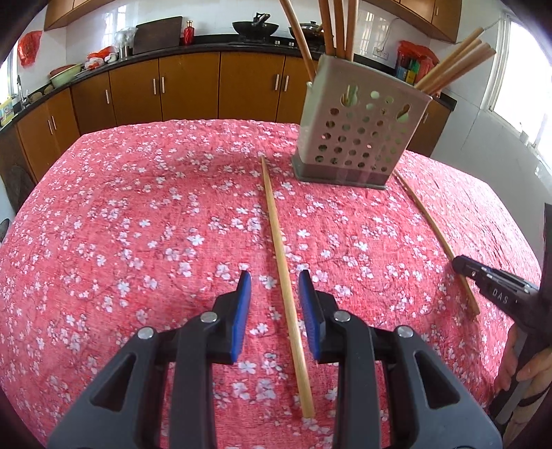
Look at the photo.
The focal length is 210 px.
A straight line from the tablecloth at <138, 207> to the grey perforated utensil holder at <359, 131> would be 9.1 inches long.
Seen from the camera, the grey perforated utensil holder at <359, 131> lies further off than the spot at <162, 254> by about 1.6 inches.
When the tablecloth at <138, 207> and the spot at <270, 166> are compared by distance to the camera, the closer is the tablecloth at <138, 207>.
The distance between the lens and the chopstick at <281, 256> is 6.2 inches.
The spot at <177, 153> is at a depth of 9.4 inches.
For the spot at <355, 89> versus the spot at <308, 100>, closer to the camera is the spot at <355, 89>.
